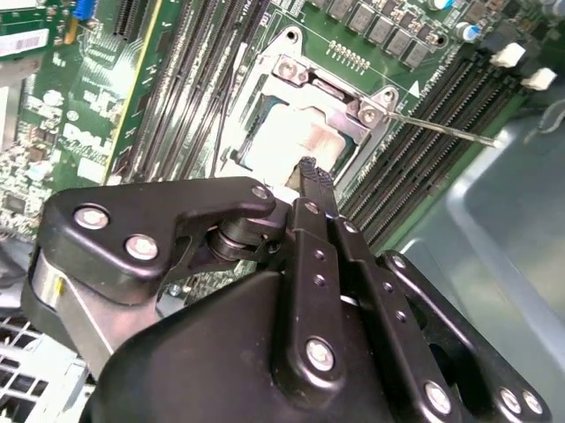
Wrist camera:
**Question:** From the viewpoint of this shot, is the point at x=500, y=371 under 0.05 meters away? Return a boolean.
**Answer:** False

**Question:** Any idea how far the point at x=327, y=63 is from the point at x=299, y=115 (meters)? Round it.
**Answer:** Approximately 0.03 meters.

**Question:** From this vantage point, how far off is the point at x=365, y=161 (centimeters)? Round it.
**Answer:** Approximately 19 centimeters.

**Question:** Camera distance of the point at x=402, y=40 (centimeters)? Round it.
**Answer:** Approximately 16 centimeters.

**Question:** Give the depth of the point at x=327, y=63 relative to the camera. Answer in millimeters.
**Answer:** Approximately 167 millimeters.

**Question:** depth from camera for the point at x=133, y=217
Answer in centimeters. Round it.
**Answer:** Approximately 8 centimeters.

